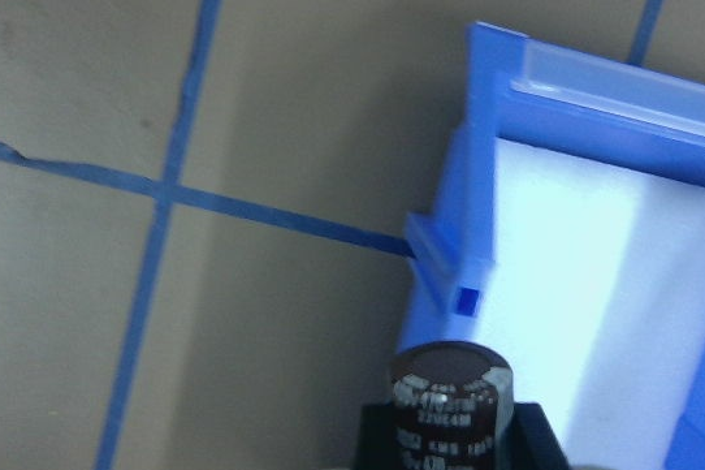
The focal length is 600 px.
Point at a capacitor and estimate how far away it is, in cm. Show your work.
Pixel: (452, 387)
Endpoints: (394, 435), (504, 436)
Apparent size = sqrt((504 - 394)^2 + (436 - 435)^2) = 110 px
Actual size: about 2.6 cm
Depth = focal length * actual size / apparent size = 600 * 2.6 / 110 = 14.2 cm
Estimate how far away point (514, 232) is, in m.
0.350
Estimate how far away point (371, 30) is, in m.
0.330
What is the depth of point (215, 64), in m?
0.324
